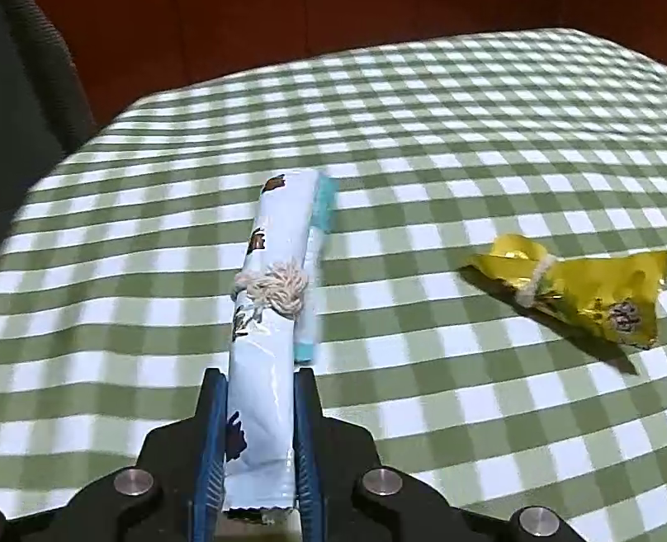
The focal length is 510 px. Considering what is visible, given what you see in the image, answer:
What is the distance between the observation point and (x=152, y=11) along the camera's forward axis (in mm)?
1033

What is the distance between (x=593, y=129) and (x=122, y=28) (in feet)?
3.536

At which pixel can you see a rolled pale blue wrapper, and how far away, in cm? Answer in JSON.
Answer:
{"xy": [273, 306], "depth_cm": 13.4}

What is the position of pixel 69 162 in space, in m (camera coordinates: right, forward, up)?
(-0.167, 0.290, 0.070)

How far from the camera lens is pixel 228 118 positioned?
1.162ft

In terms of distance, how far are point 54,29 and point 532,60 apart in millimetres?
995

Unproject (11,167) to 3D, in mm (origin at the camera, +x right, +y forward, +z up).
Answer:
(-771, 1037, 254)

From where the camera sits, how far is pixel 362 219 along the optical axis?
0.236m

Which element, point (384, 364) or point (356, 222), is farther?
point (356, 222)

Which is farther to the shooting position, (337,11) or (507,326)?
(337,11)

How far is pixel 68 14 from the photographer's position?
3.058 ft

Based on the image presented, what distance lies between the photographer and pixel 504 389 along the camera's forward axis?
0.582 ft

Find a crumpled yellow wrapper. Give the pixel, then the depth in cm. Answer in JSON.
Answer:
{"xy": [587, 289], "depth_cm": 18.2}

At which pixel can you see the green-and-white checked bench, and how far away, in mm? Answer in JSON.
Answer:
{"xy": [467, 124], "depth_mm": 321}

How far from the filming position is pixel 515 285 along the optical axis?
200 millimetres

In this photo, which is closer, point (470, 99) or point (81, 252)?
point (81, 252)

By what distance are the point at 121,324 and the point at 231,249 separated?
60mm

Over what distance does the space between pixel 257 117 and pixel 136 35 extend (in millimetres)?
925

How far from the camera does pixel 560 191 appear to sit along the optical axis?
0.829 ft

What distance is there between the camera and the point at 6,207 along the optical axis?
3.508 feet
